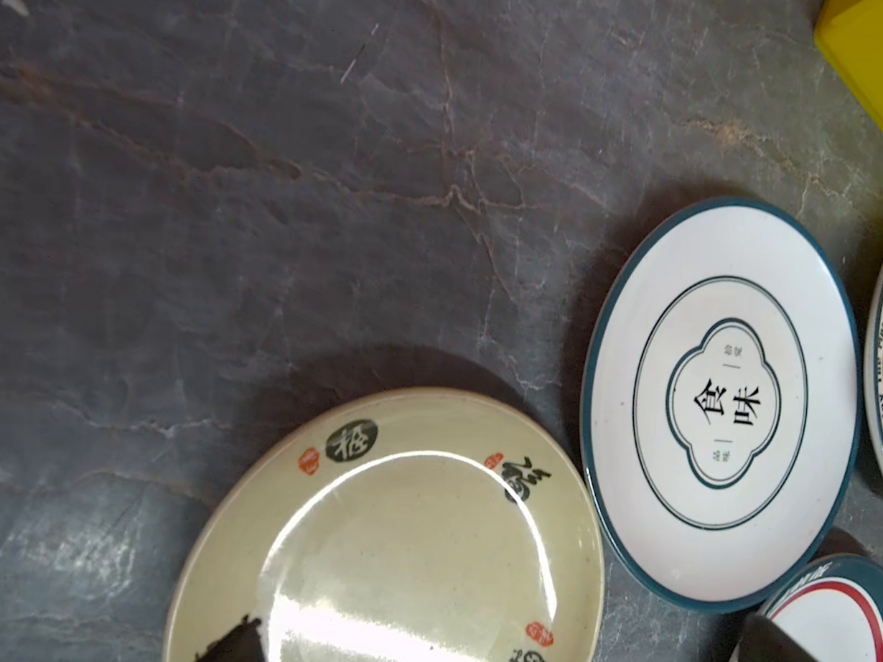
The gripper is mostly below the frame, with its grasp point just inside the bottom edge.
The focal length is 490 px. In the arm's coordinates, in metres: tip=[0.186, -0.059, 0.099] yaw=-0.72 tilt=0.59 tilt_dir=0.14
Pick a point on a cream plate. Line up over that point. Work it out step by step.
Cream plate: pixel (403, 542)
Going straight down, the gripper lands at: (394, 510)
Error right in the image ~ 0.003 m
Error up in the image ~ -0.012 m
Image right, in the arm's axes = (cos(yaw), sin(yaw)) = (cos(-0.72), sin(-0.72)) = (0.752, -0.659)
Image up, in the arm's axes = (-sin(yaw), cos(yaw)) = (0.659, 0.752)
Move = error right * image right + error up * image up = 0.003 * (0.752, -0.659) + (-0.012) * (0.659, 0.752) = (-0.006, -0.011) m
New position = tip + move = (0.186, -0.059) + (-0.006, -0.011) = (0.180, -0.070) m
Distance to move = sqrt((-0.006)**2 + (-0.011)**2) = 0.013 m
Already lined up (within 0.02 m)? 0.013 < 0.02, so yes
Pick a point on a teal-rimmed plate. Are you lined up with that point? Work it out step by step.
Teal-rimmed plate: pixel (839, 608)
Going straight down, the gripper lands at: (394, 510)
Error right in the image ~ 0.259 m
Error up in the image ~ -0.086 m
Image right, in the arm's axes = (cos(yaw), sin(yaw)) = (cos(-0.72), sin(-0.72)) = (0.752, -0.659)
Image up, in the arm's axes = (-sin(yaw), cos(yaw)) = (0.659, 0.752)
Move = error right * image right + error up * image up = 0.259 * (0.752, -0.659) + (-0.086) * (0.659, 0.752) = (0.138, -0.235) m
New position = tip + move = (0.186, -0.059) + (0.138, -0.235) = (0.324, -0.294) m
Distance to move = sqrt(0.138**2 + (-0.235)**2) = 0.273 m
Lined up (within 0.02 m)? 0.273 >= 0.02, so no
